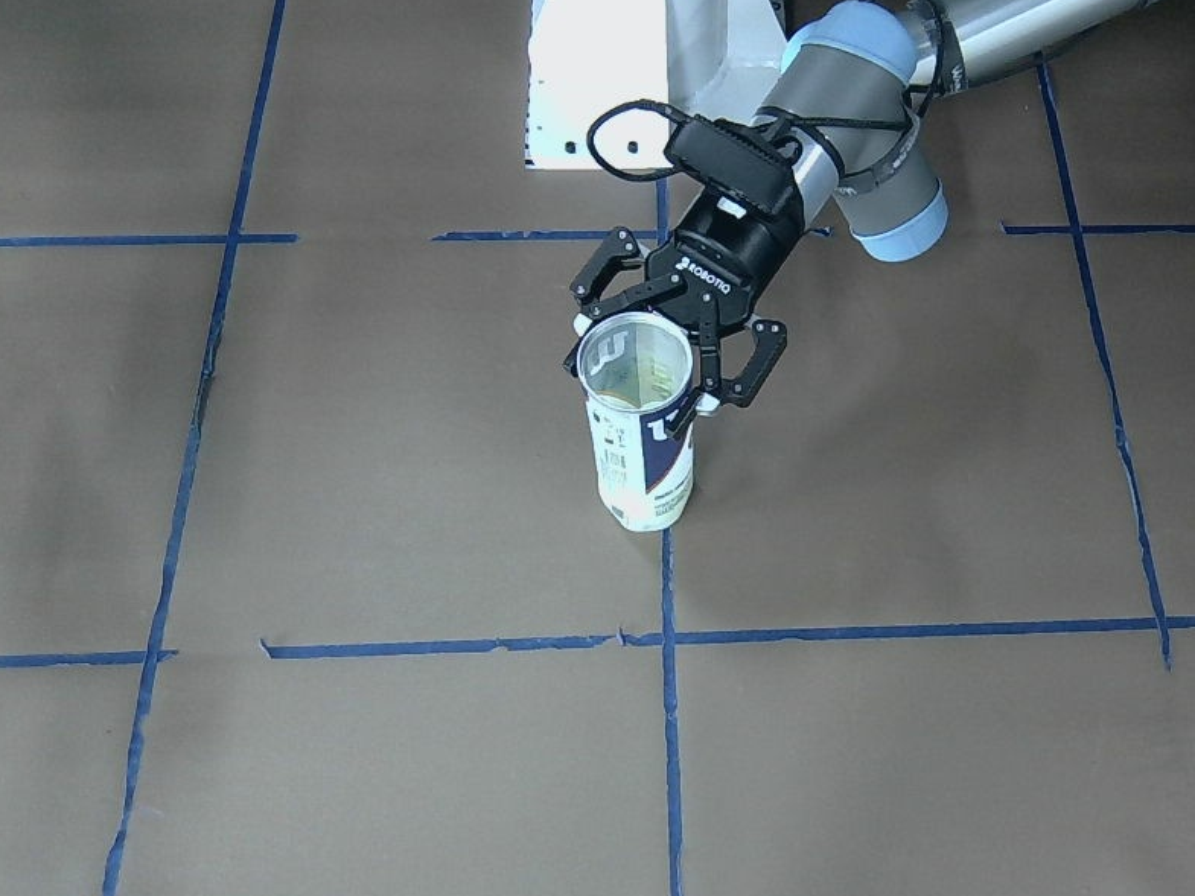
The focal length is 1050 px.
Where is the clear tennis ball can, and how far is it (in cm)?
(635, 367), 76.0 cm
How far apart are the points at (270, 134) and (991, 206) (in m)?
0.706
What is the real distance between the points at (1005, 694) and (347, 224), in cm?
72.5
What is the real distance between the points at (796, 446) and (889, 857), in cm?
34.7
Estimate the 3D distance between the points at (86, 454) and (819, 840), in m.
0.680
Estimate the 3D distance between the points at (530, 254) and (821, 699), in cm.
49.0
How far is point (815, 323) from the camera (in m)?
0.962
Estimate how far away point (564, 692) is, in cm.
81.4
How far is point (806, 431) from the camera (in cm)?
92.0
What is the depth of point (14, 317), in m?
0.925
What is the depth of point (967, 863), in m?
0.776
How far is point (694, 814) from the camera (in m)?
0.780
